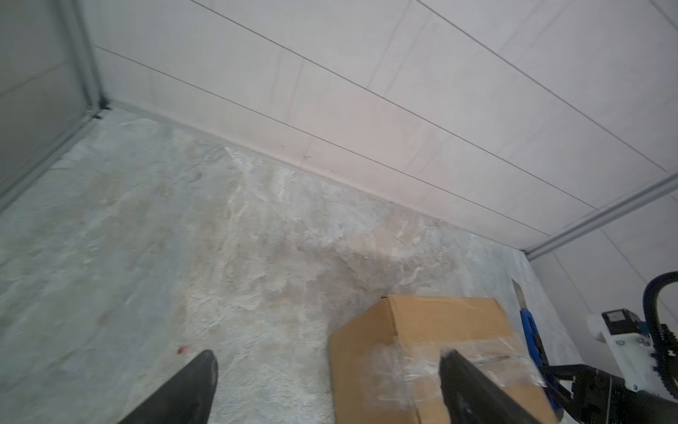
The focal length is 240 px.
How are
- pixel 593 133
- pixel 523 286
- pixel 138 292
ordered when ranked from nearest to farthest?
pixel 138 292
pixel 593 133
pixel 523 286

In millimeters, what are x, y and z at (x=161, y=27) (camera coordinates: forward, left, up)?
(381, 267, 299)

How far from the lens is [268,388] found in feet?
0.96

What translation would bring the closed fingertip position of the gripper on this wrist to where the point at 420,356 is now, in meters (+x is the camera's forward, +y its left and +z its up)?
(0.121, -0.085, -0.060)

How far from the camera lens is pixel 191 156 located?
17.30 inches

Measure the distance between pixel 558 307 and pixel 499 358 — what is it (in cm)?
65.8

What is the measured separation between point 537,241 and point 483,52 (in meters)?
0.64

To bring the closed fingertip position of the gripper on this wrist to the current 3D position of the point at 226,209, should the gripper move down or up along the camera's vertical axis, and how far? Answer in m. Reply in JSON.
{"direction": "up", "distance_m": 0.077}

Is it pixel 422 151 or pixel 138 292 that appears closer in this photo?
pixel 138 292

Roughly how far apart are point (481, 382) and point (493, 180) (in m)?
0.66

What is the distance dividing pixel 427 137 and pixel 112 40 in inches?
23.56

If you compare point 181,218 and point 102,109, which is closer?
point 181,218

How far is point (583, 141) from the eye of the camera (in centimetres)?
50.3

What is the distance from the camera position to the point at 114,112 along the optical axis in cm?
42.5

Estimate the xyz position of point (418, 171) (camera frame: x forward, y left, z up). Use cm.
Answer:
(58.1, -22.4, 12.3)

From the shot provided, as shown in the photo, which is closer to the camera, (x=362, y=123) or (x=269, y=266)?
(x=269, y=266)

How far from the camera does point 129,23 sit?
0.38m

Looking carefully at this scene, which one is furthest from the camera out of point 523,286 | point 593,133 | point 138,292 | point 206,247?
point 523,286

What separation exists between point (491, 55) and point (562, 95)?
16.7cm

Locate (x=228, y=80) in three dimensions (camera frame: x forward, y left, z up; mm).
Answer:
(436, 183, 251)

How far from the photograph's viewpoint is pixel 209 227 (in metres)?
0.38

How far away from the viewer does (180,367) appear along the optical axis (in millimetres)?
271

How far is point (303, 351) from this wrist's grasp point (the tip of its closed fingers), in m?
0.27

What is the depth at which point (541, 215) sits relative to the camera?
676 millimetres

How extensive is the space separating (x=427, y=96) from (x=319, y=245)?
335 mm

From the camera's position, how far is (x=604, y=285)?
24.44 inches

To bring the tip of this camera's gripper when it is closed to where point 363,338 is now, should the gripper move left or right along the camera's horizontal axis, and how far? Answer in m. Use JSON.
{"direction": "right", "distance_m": 0.041}
